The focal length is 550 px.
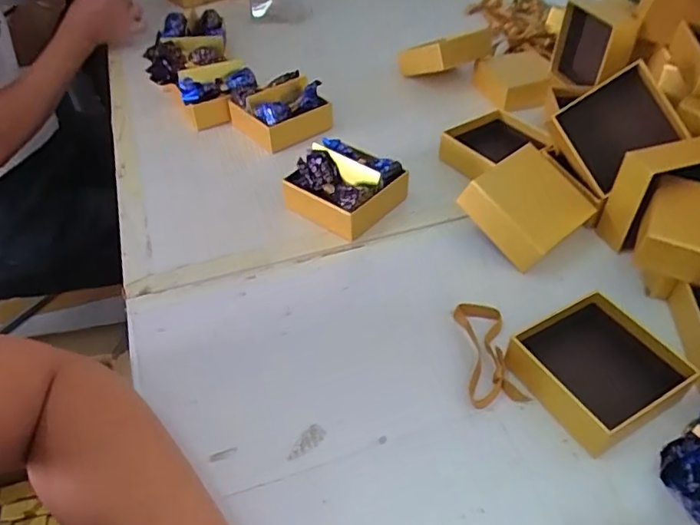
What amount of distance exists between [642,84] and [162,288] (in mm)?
445

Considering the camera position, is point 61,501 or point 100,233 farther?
point 100,233

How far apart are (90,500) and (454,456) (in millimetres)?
214

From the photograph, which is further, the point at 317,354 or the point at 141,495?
the point at 317,354

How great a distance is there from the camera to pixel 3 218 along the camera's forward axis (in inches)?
30.27

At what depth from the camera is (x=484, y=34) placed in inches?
27.59

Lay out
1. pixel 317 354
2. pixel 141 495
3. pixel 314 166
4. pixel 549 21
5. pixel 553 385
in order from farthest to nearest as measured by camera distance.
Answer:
pixel 549 21, pixel 314 166, pixel 317 354, pixel 553 385, pixel 141 495

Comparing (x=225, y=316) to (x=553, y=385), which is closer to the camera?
(x=553, y=385)

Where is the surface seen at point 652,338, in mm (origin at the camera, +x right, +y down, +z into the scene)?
(223, 56, 404)

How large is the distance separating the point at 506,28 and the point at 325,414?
63.8cm

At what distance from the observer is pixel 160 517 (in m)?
0.278

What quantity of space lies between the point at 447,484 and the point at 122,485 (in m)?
0.188

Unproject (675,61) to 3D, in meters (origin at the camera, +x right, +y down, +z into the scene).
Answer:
(0.322, -0.199, 0.543)

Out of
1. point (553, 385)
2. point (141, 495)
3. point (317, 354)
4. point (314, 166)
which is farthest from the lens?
point (314, 166)

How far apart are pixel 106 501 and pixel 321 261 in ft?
0.851

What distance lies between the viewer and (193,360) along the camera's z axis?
42.0 cm

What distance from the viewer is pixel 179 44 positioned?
70.8 centimetres

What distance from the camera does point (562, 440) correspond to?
0.360 metres

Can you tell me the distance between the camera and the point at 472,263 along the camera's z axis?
0.472 m

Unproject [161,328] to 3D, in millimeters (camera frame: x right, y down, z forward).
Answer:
(-149, 52, 433)

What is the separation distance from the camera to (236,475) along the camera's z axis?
348 millimetres

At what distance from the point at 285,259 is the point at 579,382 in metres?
0.257

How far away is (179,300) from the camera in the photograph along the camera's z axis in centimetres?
45.4
